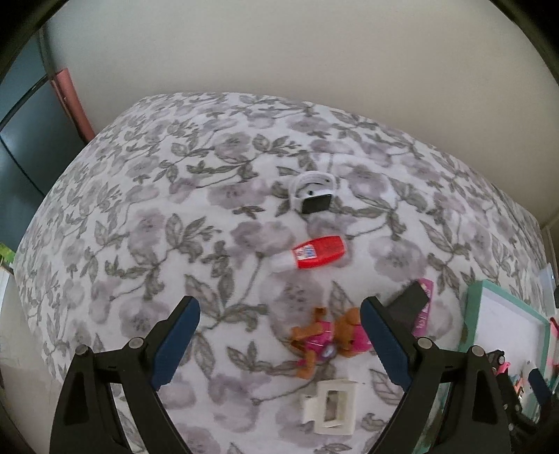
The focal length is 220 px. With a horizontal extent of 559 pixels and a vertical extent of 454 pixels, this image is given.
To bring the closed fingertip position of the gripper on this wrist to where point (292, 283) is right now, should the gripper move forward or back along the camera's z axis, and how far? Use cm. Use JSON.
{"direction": "forward", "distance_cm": 8.2}

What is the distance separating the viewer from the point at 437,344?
0.169 m

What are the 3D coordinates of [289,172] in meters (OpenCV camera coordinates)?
(0.014, -0.092, 0.283)

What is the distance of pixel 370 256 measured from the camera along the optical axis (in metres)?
0.223

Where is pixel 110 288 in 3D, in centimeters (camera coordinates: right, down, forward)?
(-21.5, 6.2, 20.8)

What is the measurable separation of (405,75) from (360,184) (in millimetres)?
280

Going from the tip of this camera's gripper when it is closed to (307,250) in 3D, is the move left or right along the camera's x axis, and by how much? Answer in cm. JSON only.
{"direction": "right", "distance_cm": 2.9}

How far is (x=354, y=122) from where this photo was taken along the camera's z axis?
1.140ft

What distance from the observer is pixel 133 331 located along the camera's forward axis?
0.606ft

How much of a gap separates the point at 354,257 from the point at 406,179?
166 mm

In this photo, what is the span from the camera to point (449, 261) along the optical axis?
213 millimetres

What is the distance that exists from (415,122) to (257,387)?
517 millimetres

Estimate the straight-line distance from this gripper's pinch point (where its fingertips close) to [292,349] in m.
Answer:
0.086

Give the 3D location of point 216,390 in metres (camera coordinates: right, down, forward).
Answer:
(-0.059, 0.144, 0.161)

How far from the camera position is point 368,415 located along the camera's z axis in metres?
0.144

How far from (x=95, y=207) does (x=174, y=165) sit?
17.1 cm

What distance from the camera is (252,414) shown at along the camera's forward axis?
15.1 centimetres

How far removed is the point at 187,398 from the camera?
155 millimetres

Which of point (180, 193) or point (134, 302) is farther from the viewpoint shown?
point (180, 193)

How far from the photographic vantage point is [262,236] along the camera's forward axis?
23.8cm

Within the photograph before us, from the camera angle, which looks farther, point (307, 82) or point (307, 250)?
point (307, 82)

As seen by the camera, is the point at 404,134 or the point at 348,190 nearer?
the point at 348,190

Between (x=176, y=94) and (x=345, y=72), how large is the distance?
46.4 cm

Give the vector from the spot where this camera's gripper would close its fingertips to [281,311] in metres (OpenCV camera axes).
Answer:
(0.003, 0.034, 0.069)

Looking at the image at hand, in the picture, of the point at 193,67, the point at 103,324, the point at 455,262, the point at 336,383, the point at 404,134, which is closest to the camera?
the point at 336,383

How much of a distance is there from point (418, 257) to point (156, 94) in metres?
0.826

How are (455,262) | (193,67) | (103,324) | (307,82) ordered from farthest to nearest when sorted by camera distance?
(193,67)
(307,82)
(455,262)
(103,324)
